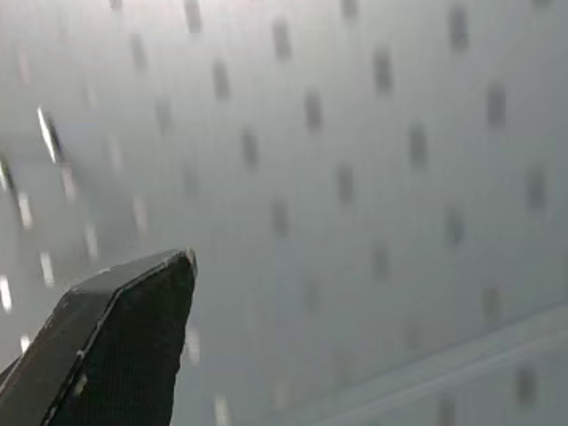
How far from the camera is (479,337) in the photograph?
185mm

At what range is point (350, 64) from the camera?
0.198 metres

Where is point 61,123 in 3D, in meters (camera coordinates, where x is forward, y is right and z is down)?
(0.240, -0.081, -0.033)

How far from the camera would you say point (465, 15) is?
0.599 ft

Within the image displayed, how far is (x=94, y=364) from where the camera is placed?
0.231ft

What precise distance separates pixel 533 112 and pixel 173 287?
0.126 m

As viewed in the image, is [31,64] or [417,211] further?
[31,64]

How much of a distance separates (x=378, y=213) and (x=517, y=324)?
0.054m

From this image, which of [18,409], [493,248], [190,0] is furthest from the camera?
[190,0]

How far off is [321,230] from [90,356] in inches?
5.51

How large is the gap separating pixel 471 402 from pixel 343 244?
0.063 metres

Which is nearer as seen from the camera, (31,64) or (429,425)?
(429,425)

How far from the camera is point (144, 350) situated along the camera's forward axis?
8.3 cm

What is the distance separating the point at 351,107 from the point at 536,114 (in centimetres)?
5.7

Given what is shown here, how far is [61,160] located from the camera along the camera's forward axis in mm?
240

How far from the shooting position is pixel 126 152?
0.232 m

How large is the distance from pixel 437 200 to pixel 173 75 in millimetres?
102

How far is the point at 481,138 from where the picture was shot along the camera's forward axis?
18.2cm

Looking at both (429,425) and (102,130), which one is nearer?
(429,425)

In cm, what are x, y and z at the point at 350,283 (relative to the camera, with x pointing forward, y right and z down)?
(20.2, 2.1, 2.3)

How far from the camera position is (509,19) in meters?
0.177

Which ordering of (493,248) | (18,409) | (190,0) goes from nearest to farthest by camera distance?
(18,409) < (493,248) < (190,0)

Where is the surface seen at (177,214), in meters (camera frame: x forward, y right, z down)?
(0.226, -0.037, 0.001)
